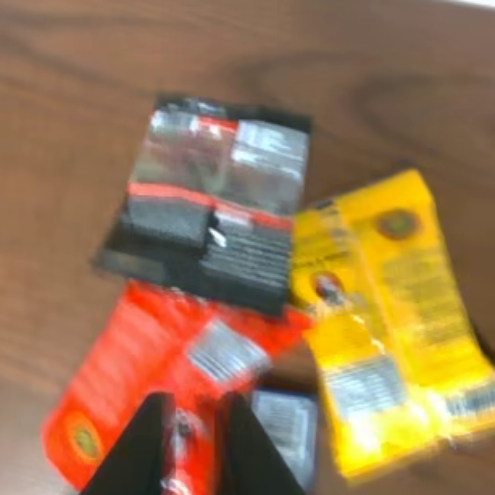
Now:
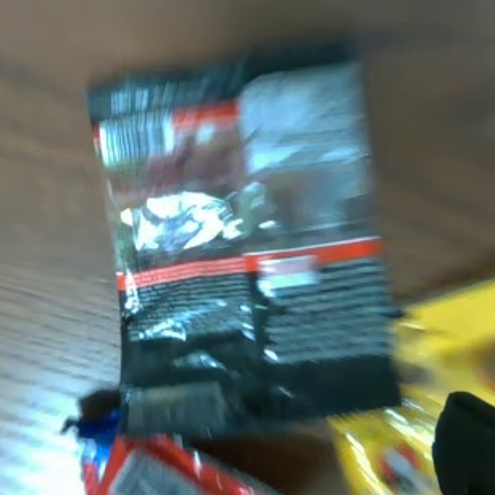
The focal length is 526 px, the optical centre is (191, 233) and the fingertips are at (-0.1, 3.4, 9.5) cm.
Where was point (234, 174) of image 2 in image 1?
[223, 155]
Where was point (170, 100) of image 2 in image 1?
[200, 110]
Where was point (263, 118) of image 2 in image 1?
[250, 136]
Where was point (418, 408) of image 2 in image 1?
[335, 252]
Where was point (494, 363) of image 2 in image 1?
[383, 223]
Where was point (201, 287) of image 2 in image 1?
[178, 205]
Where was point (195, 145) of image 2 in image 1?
[205, 135]
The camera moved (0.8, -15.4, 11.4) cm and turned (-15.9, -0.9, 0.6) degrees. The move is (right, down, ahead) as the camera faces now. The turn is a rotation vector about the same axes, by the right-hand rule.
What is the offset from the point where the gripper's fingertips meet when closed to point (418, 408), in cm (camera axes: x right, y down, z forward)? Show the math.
Same point in image 1: (335, 252)
Lens distortion: small
Corrected for the turn = (335, 252) rotated by (15.9, 0.9, -0.6) degrees = (348, 102)
Disparity in y = 102 − 408 = -306 px
Pixels from centre = 102 − 233 = -131 px
Depth = (focal length × move down − pixels from centre × move ahead) / disparity = (526 × (-15.4) − (-131) × 11.4) / (-306) = (-8100.4 − (-1493.4)) / (-306) = -6607 / (-306) = 21.6 cm
Right of the camera = (x − centre x) × depth / focal length = (418 − 191) × 21.6 / 526 = 9.3 cm
Down from the camera = (y − centre y) × depth / focal length = (408 − 233) × 21.6 / 526 = 7.2 cm
Offset = (right, down, depth) − fingertips = (9.3, 7.2, 21.6) − (-0.1, 3.4, 9.5) = (9.4, 3.8, 12.1) cm
Between the fingers? no
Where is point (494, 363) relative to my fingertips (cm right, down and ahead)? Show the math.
Same point in image 1: (383, 223)
Lens distortion: small
Corrected for the turn = (383, 223) rotated by (15.9, 0.9, -0.6) degrees = (401, 70)
Disparity in y = 70 − 363 = -293 px
Pixels from centre = 70 − 233 = -163 px
Depth = (focal length × move down − pixels from centre × move ahead) / disparity = (526 × (-15.4) − (-163) × 11.4) / (-293) = (-8100.4 − (-1858.2)) / (-293) = -6242.2 / (-293) = 21.3 cm
Right of the camera = (x − centre x) × depth / focal length = (494 − 191) × 21.3 / 526 = 12.3 cm
Down from the camera = (y − centre y) × depth / focal length = (363 − 233) × 21.3 / 526 = 5.3 cm
Offset = (right, down, depth) − fingertips = (12.3, 5.3, 21.3) − (-0.1, 3.4, 9.5) = (12.4, 1.9, 11.8) cm
Between the fingers? no
